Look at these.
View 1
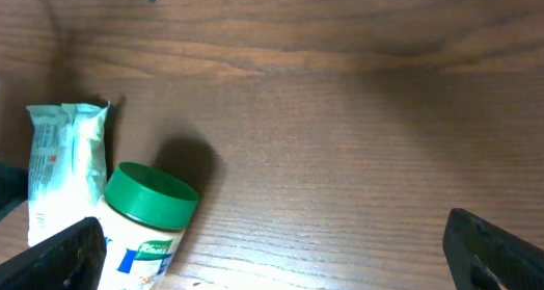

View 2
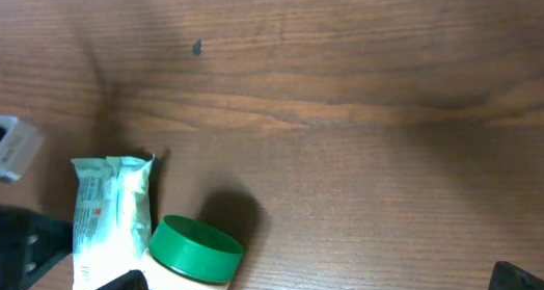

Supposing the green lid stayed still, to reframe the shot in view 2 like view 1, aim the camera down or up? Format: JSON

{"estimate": "down"}

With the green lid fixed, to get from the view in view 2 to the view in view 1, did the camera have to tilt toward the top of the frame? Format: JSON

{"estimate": "no"}

